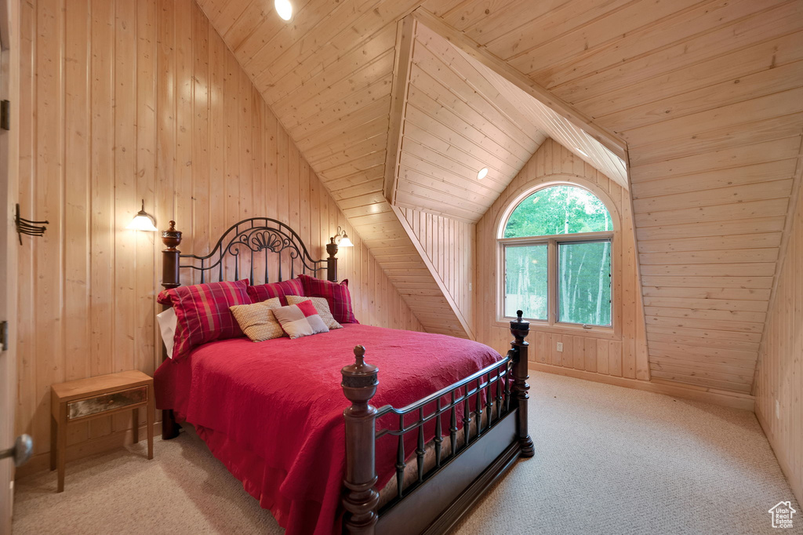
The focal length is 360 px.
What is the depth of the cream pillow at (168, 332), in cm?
250.0
